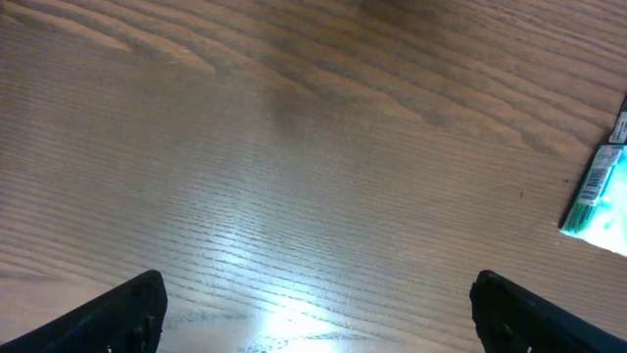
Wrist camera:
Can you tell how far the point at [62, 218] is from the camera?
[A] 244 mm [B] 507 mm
[A] 244 mm
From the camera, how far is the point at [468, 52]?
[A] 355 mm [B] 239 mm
[B] 239 mm
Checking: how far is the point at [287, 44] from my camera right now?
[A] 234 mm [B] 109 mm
[A] 234 mm
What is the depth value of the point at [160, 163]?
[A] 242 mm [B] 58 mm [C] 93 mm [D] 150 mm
[A] 242 mm
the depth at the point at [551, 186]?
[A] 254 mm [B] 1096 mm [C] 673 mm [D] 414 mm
[A] 254 mm
